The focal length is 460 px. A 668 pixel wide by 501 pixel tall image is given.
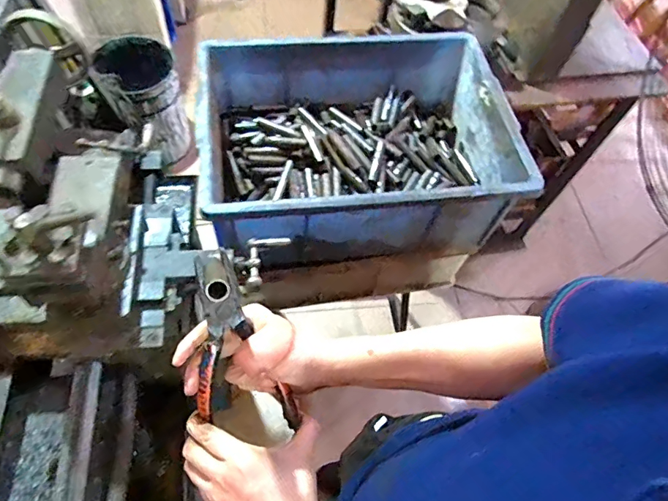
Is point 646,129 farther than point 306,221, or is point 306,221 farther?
point 646,129

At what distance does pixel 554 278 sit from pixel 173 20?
2084 mm

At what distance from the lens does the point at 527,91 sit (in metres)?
1.134

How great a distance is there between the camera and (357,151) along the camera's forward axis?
2.513ft

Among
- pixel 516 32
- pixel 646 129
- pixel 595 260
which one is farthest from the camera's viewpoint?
pixel 646 129

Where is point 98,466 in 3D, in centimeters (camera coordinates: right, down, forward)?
(-25.6, 23.5, 47.4)

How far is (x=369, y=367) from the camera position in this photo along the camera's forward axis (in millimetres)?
381

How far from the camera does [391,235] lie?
29.08 inches

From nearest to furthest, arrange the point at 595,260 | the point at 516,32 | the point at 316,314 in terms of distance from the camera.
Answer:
the point at 516,32, the point at 316,314, the point at 595,260

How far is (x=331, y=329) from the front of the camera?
161.1 cm

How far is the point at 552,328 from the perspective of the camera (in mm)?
339

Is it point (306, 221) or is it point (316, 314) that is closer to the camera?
point (306, 221)

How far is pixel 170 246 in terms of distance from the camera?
0.562 m

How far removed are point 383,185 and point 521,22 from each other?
64.4 cm

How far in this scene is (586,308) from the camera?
1.036ft

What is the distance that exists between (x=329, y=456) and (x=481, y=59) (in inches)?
37.75

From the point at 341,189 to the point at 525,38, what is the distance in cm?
68.8

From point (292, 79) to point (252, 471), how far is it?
69.7 cm

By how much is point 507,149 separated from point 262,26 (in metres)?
2.060

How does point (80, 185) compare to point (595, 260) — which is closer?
point (80, 185)

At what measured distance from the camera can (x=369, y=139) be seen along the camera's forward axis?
802 mm

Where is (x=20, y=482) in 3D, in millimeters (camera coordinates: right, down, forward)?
(-336, 248, 464)

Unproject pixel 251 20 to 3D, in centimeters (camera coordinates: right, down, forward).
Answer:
(-41.4, -114.1, 232.2)
